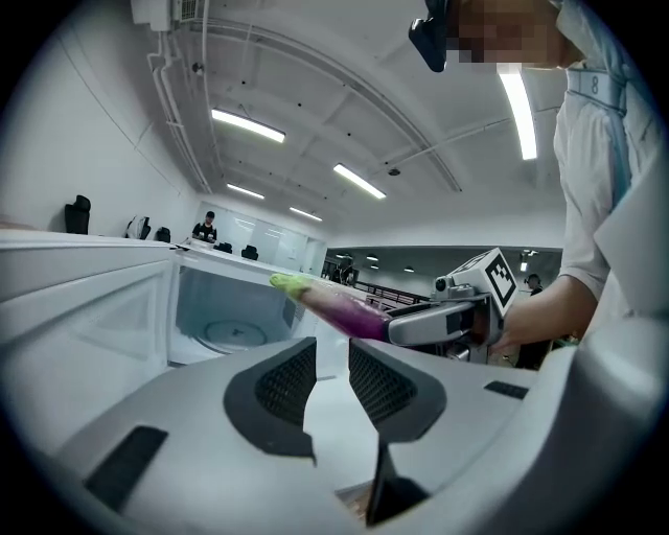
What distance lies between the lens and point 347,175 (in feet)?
8.589

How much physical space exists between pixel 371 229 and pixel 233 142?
14.871ft

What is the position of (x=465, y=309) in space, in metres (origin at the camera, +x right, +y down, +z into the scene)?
(0.137, 0.047, 0.135)

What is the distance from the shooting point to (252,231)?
5.053m

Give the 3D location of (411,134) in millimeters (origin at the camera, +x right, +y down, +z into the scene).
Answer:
(1175, -2021, 1873)

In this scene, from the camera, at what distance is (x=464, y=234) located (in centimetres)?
263.0

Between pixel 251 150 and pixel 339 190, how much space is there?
2727 mm

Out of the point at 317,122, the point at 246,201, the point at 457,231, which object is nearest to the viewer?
the point at 317,122

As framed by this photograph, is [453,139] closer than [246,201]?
Yes

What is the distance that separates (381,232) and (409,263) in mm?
1358

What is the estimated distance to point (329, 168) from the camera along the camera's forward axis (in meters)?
3.651

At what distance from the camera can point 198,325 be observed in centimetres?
33.5

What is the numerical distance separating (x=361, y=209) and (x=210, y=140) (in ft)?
15.573

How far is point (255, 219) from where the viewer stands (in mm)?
5089

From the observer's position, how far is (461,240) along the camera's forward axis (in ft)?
8.797

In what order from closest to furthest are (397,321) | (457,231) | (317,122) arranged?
(397,321), (317,122), (457,231)

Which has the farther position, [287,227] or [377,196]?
[287,227]

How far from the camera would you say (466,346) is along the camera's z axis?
0.483 ft

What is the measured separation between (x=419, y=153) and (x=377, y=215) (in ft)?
8.336

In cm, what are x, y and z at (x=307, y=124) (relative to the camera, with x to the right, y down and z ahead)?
(-50.4, -264.1, 236.4)

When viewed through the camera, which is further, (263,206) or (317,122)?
(263,206)

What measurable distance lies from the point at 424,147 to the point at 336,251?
165.89 inches

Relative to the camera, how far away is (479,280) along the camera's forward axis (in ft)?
0.468
